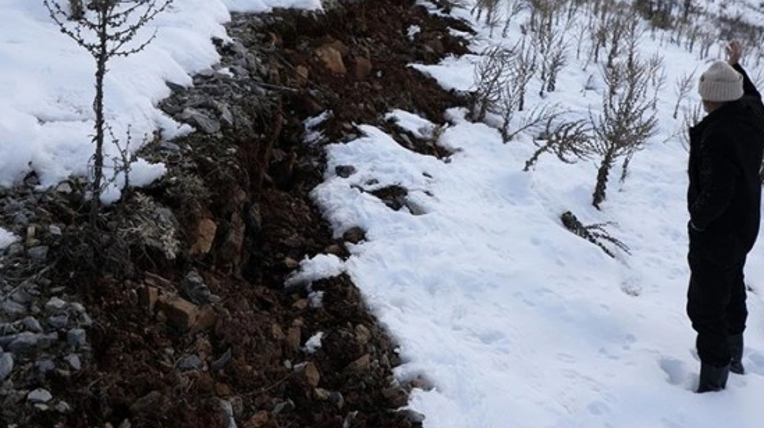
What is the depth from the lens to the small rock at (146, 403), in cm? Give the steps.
Edges: (133, 412), (161, 395)
Actual span across the line of sight ≈ 11.0 cm
Span in pixels = √((161 - 133)² + (412 - 395)²) = 33 px
Focal length ≈ 570 px
Depth = focal length · actual span / span in pixels = 570 · 11.0 / 33 = 190.0 cm
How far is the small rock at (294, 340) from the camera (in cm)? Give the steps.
Edges: (294, 325), (292, 352)
Actual span across the line of sight ≈ 13.1 cm
Span in pixels = √((294 - 292)² + (352 - 325)²) = 27 px
Depth = focal length · actual span / span in pixels = 570 · 13.1 / 27 = 276.6 cm
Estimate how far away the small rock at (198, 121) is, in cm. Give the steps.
Edges: (182, 110), (220, 130)
Actual span across the line of sight ≈ 24.9 cm
Span in pixels = √((220 - 182)² + (130 - 110)²) = 43 px
Depth = focal length · actual span / span in pixels = 570 · 24.9 / 43 = 330.1 cm
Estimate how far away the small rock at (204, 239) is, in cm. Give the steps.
Edges: (208, 217), (199, 256)
Actual span across the line of sight ≈ 20.0 cm
Span in pixels = √((208 - 199)² + (256 - 217)²) = 40 px
Depth = focal length · actual span / span in pixels = 570 · 20.0 / 40 = 285.0 cm
